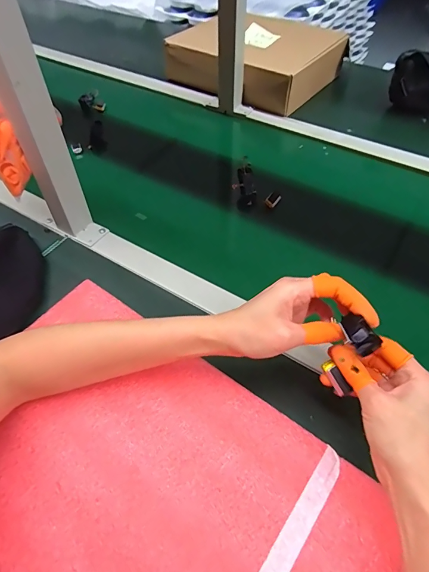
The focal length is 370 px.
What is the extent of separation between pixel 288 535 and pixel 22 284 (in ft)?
1.275

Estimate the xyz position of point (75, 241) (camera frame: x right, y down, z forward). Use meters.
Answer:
(-0.198, -0.063, 0.526)

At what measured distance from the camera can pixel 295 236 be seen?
0.593 meters

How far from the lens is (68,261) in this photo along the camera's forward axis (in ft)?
1.673

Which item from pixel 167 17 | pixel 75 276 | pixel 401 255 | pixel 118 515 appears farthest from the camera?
pixel 167 17

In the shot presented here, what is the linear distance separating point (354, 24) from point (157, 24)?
700 millimetres

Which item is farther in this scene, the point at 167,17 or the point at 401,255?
the point at 167,17

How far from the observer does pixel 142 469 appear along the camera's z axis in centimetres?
33.2

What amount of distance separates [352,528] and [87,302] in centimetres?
34.9

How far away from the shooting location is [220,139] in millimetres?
789

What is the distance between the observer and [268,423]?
1.161 ft

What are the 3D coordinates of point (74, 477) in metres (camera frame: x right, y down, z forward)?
(-0.125, 0.171, 0.329)

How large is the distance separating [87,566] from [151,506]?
0.061 meters

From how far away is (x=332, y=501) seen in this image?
31.5cm

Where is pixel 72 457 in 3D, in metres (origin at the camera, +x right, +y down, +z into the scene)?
(-0.131, 0.158, 0.339)

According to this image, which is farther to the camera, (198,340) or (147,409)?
(147,409)

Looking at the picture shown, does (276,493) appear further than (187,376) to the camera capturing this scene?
No

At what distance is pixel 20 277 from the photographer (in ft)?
1.483

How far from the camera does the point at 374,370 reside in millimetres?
332

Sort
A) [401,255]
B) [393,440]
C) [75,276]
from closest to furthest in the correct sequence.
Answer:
[393,440]
[75,276]
[401,255]

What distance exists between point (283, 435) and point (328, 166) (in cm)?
51.8

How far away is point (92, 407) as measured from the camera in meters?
0.368
